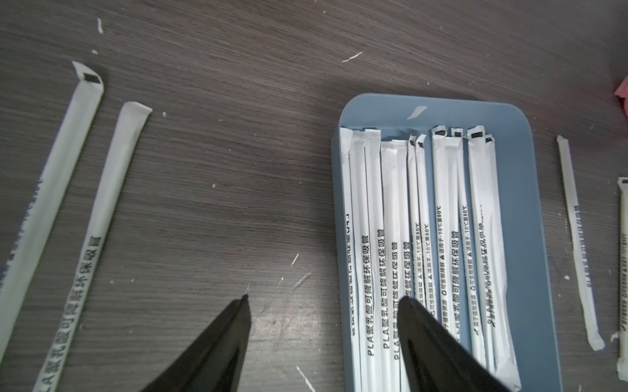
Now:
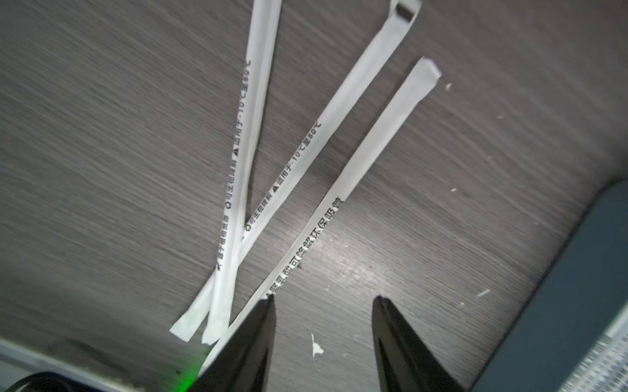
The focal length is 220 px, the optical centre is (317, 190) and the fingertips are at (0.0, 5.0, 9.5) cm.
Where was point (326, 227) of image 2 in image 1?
[95, 270]
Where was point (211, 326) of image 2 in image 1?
out of view
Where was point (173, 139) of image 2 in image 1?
out of view
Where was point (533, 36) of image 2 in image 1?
[213, 64]
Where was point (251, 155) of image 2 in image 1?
out of view
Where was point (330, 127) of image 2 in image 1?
[59, 179]
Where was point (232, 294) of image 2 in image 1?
out of view
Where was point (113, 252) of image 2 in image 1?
out of view
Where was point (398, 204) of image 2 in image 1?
[167, 217]
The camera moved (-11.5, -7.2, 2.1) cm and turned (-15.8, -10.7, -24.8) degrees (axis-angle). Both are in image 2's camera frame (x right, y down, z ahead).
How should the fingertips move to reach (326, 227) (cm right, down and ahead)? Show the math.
In image 1: (95, 270)
Lens distortion: small
Corrected for the turn = (95, 270) rotated by (15.8, 10.7, 24.8) degrees = (167, 125)
Parallax in x = 167 − 326 = -159 px
Pixels from centre = 167 − 317 = -150 px
Depth = (focal length × move right − pixels from centre × move ahead) ÷ parallax = (220 × (-11.5) − (-150) × 2.1) ÷ (-159) = (-2530 − (-315)) ÷ (-159) = -2215 ÷ (-159) = 13.9 cm
Right of the camera ≈ 0.6 cm
Down from the camera ≈ 2.2 cm
Offset = (right, down, depth) − fingertips = (0.6, 2.2, 13.9) − (0.0, 5.0, 9.5) = (0.6, -2.8, 4.4) cm
Between the fingers? no
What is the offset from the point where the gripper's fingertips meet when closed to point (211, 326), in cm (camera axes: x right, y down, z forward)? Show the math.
In image 1: out of view, so can't triangulate
Depth ≈ 14.9 cm
Right of the camera ≈ -7.2 cm
Down from the camera ≈ 8.7 cm
Offset = (right, down, depth) − fingertips = (-7.2, 8.7, 14.9) − (0.0, 5.0, 9.5) = (-7.2, 3.7, 5.4) cm
Between the fingers? no
